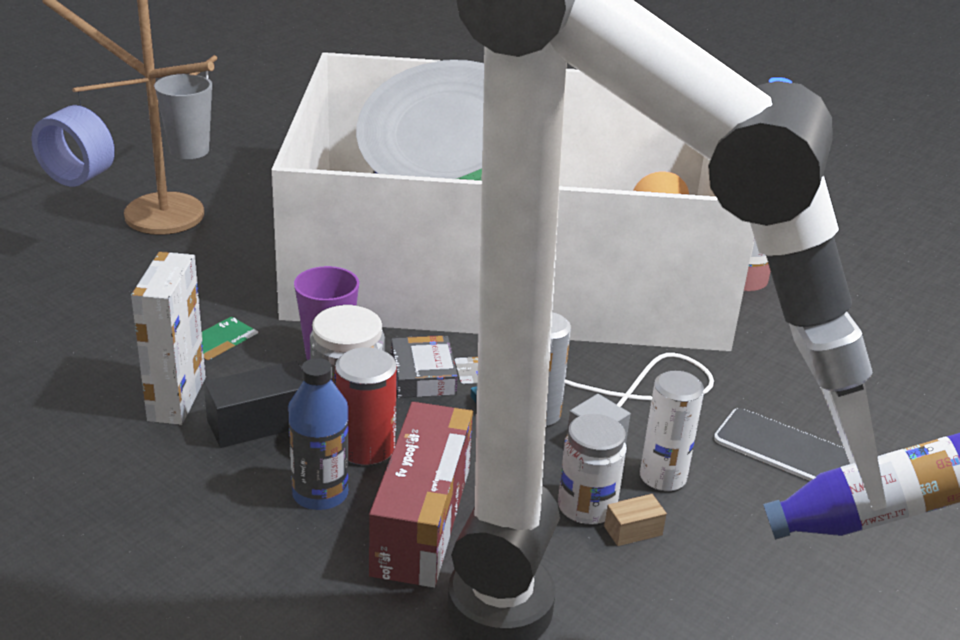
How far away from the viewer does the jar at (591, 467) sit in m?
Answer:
1.24 metres.
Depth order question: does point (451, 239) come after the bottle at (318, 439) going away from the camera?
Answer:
Yes.
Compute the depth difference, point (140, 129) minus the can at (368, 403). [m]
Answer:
0.76 metres.
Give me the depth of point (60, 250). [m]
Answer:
1.71 metres.
